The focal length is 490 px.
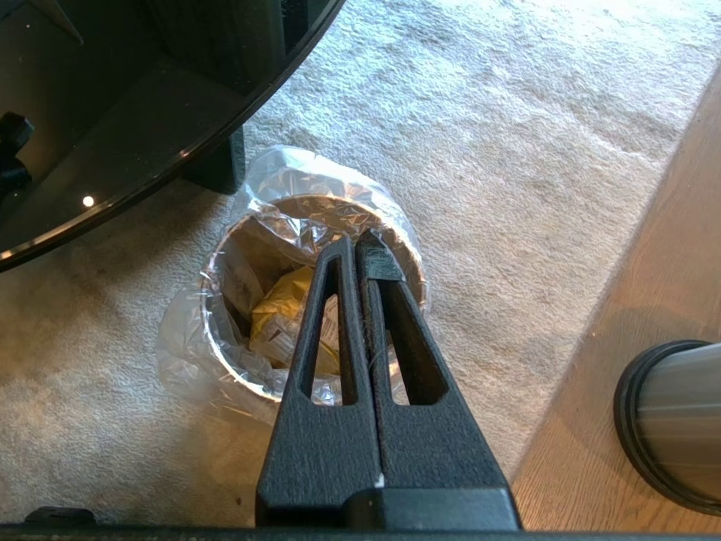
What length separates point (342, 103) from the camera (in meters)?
0.818

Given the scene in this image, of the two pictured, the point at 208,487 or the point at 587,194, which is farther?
the point at 587,194

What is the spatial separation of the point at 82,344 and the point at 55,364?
4.7 cm

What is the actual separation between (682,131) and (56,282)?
40.94 inches

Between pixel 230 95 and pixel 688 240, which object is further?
pixel 688 240

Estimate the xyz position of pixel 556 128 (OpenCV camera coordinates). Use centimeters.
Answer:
(32.6, -23.8, 82.6)

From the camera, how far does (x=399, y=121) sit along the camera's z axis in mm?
815

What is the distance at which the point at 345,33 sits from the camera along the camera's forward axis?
2.823 feet

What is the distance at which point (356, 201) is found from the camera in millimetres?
422

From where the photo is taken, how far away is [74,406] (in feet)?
2.096

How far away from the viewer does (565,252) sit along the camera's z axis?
75.4cm

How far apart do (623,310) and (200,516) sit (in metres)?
0.672

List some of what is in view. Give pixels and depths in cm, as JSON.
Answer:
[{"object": "lined steel bin", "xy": [233, 361], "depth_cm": 40.8}, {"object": "yellow wrapper", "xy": [285, 311], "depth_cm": 45.4}]

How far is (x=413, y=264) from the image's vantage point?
0.425 metres

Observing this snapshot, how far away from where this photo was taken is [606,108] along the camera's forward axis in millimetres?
840

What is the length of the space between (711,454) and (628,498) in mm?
127

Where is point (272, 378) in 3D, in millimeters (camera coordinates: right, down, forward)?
(-81, 97, 425)

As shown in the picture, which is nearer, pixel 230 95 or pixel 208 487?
pixel 230 95
